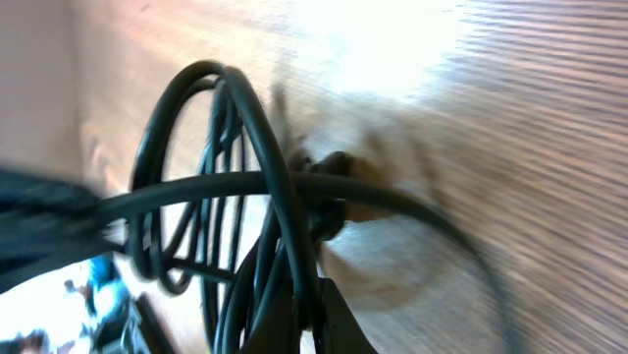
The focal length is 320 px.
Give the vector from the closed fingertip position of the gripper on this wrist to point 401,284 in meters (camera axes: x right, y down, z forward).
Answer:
(0.043, 0.016, 0.053)

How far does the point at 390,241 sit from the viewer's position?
0.149 m

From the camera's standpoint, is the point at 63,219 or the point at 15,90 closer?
the point at 63,219

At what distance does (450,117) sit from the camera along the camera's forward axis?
0.121 m

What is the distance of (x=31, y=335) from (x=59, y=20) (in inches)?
93.73

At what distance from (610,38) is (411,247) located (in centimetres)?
9.6

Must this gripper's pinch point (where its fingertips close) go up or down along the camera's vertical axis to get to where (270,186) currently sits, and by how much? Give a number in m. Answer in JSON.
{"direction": "up", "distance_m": 0.032}

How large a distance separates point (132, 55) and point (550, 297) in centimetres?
42.4

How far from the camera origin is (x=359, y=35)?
0.477ft

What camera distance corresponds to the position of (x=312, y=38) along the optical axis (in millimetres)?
166

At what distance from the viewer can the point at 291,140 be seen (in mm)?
188

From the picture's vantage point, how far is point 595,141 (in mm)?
93

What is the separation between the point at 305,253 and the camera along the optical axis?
0.260 feet

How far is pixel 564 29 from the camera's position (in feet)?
0.309

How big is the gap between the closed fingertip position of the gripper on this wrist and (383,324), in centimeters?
8.4

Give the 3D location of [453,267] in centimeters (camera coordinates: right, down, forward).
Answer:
(5.8, 3.7, 12.9)

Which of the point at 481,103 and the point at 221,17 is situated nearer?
the point at 481,103

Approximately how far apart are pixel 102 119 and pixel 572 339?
1.965 feet

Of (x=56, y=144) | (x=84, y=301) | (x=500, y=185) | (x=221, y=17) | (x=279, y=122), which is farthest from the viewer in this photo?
(x=84, y=301)

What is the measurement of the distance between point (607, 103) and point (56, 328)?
9.361 feet

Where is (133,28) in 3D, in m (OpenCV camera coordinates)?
(-0.195, -0.163, 0.347)

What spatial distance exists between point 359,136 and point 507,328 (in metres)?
0.098

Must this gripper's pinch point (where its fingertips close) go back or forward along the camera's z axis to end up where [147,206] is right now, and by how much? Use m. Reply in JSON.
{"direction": "back", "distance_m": 0.018}

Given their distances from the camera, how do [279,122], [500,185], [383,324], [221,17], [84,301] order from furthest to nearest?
[84,301], [221,17], [279,122], [383,324], [500,185]

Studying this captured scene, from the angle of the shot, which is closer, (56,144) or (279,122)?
(279,122)

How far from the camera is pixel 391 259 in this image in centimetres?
15.0

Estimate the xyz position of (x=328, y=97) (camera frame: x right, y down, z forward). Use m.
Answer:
(0.009, -0.040, 0.164)
